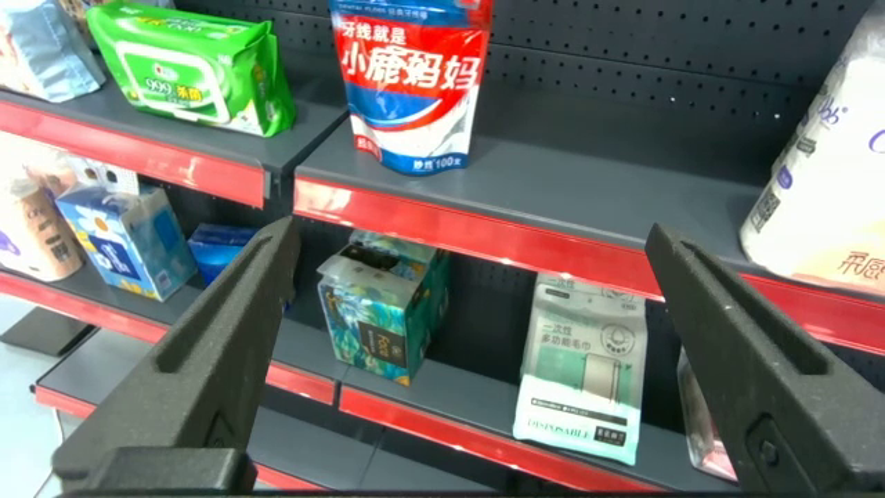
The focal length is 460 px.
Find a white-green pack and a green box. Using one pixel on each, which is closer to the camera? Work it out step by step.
White-green pack: at (581, 367), depth ≈ 65.0 cm
Green box: at (380, 305), depth ≈ 57.7 cm
Comparison: 57.7 < 65.0
Closer: green box
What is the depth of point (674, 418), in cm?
67.9
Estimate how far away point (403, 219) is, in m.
0.418
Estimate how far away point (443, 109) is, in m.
0.412
